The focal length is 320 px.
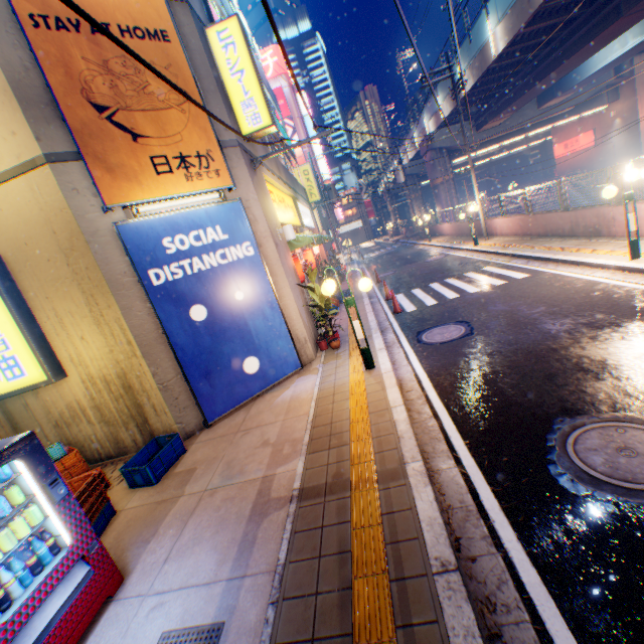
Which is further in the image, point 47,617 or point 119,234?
point 119,234

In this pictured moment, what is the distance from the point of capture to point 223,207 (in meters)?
7.18

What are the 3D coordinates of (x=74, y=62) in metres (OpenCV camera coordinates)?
(-4.30, -4.51, 5.61)

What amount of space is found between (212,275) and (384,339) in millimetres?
4951

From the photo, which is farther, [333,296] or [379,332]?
[333,296]

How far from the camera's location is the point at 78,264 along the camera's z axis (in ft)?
19.5

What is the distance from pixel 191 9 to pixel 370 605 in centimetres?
1090

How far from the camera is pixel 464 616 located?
2.40 metres

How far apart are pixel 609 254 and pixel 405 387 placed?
792 centimetres

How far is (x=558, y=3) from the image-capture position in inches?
553

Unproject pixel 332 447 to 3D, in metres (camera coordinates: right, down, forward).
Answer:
(0.16, 1.90, 4.89)

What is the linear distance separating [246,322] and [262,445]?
115 inches

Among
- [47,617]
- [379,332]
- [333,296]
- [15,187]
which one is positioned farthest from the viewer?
[333,296]

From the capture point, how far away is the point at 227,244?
23.7 ft

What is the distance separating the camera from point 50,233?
5.84 m

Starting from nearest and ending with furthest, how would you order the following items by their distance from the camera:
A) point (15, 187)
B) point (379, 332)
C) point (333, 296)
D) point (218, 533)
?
point (218, 533) → point (15, 187) → point (379, 332) → point (333, 296)

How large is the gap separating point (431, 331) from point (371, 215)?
75.9m

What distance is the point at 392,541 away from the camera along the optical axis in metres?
3.14

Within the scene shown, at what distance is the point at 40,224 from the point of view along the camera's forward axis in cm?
581

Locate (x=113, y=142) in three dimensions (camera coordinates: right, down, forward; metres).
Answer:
(-3.85, -3.31, 5.93)

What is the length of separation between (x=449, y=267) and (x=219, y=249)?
12.6m

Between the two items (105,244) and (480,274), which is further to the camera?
(480,274)

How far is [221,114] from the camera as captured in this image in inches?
293
